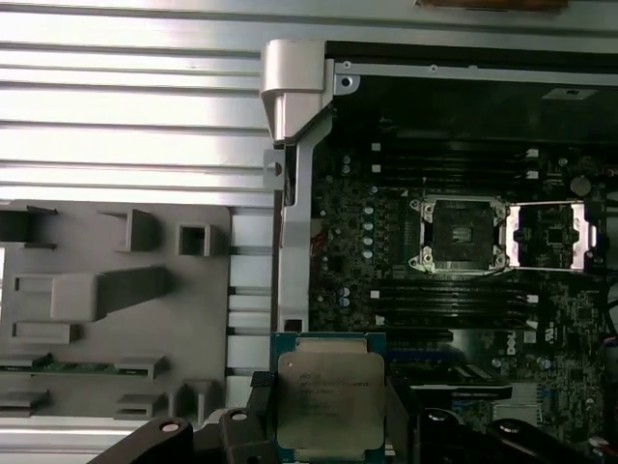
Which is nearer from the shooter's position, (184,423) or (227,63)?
(184,423)

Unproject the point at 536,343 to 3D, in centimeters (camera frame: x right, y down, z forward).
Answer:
(22.0, 10.3, 36.4)

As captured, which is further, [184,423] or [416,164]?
[416,164]

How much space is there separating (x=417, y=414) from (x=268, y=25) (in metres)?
0.393

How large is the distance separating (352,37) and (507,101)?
19.5cm

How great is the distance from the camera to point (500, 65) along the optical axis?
0.725 ft

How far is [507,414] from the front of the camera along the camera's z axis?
1.179 ft

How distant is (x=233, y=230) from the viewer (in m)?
0.383

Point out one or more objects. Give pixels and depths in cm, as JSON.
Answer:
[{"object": "cpu", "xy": [328, 400], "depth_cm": 15.0}]

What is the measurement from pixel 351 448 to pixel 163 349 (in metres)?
0.272

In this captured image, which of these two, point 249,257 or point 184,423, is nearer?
point 184,423

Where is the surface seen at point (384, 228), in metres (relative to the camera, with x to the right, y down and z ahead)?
(0.074, -0.007, 0.364)

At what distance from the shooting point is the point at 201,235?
363mm

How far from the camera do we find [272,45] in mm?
219

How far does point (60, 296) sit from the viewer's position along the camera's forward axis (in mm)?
233

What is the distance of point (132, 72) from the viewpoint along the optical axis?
38.7 cm

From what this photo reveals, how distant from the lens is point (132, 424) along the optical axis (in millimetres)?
375

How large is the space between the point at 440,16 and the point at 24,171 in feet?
1.495
